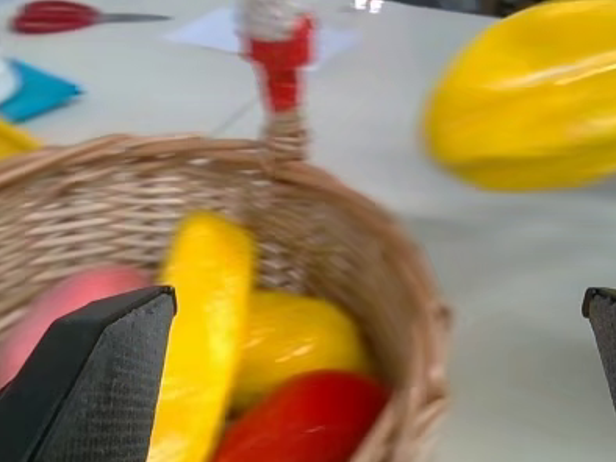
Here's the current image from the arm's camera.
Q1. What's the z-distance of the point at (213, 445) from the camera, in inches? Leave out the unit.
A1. 7.4

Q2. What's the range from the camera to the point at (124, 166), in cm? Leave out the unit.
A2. 26.0

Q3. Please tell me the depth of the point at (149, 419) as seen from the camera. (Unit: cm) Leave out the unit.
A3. 8.9

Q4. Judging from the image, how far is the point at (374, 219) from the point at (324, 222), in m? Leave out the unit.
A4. 0.030

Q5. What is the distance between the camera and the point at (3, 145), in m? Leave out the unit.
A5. 0.383

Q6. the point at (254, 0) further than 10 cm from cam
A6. Yes.

